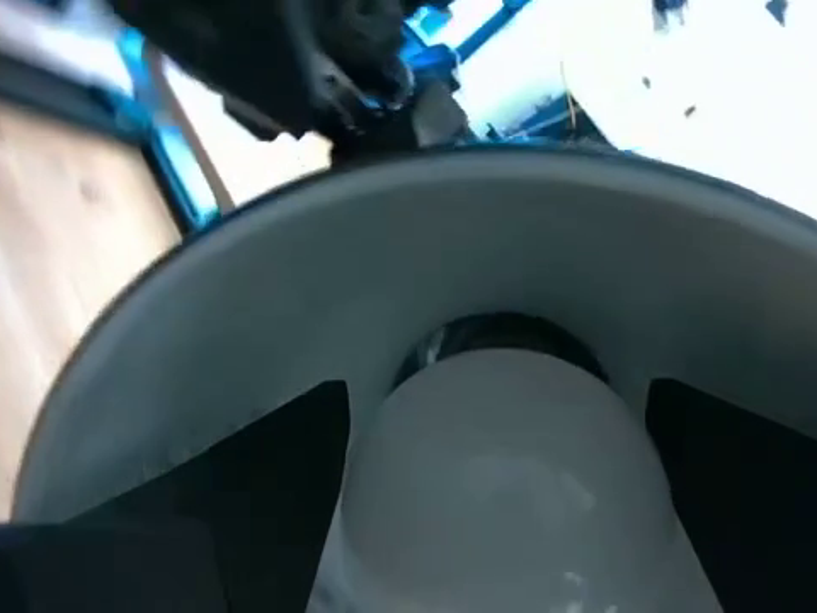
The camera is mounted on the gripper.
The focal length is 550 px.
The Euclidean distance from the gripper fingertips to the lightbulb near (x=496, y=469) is 0.019 metres.
